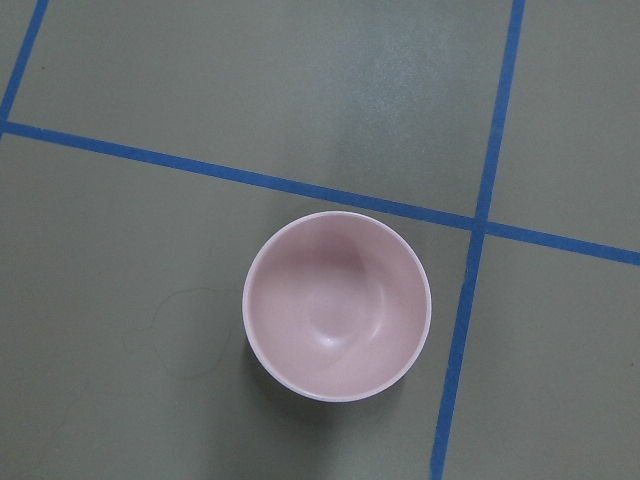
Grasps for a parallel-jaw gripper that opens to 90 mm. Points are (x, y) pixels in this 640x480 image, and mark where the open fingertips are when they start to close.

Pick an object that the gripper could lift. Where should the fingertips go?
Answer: [[223, 304], [323, 328]]

